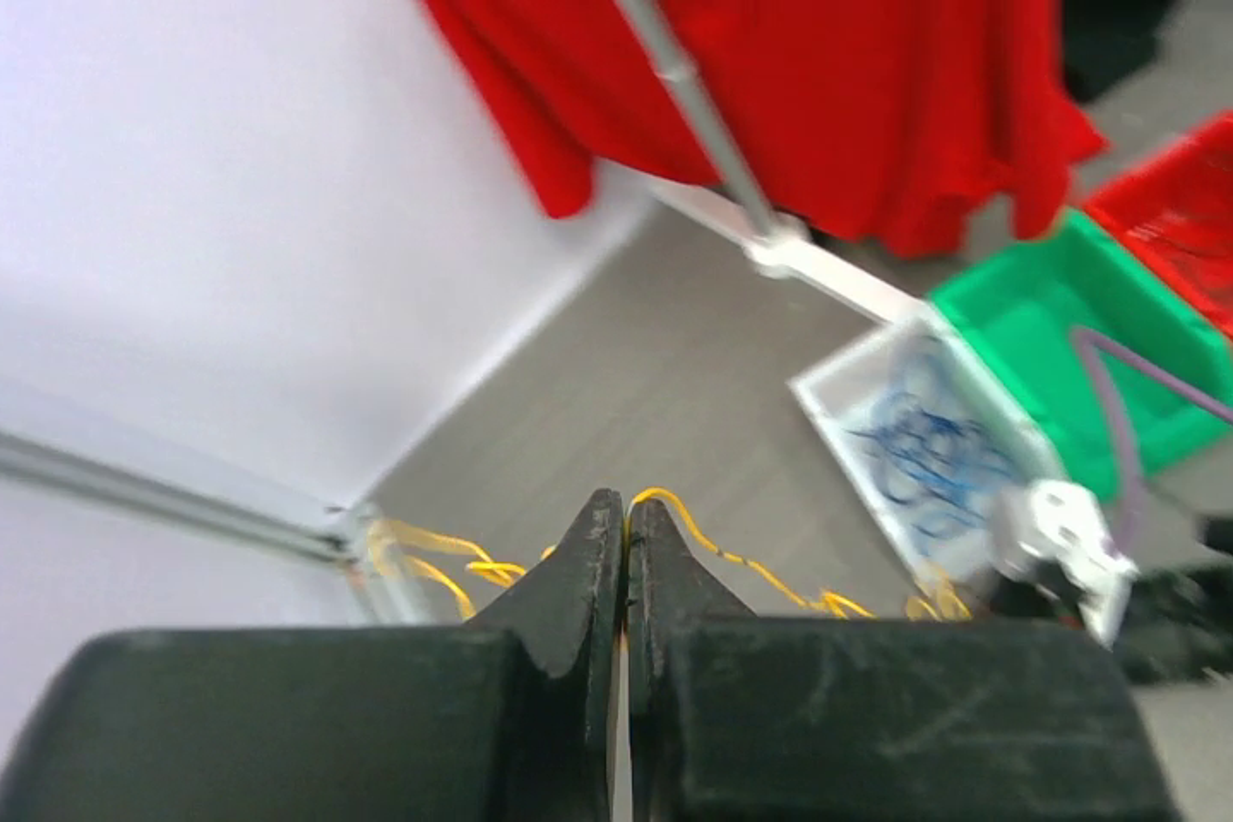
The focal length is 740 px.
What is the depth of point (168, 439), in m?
0.67
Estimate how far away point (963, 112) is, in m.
0.44
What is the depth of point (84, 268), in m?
0.55
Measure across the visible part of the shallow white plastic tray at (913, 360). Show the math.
True size ≈ 12.3 cm
Edge pixels: (858, 494), (1010, 394)
Size in the image = √((1010 - 858)² + (494 - 394)²) = 182 px
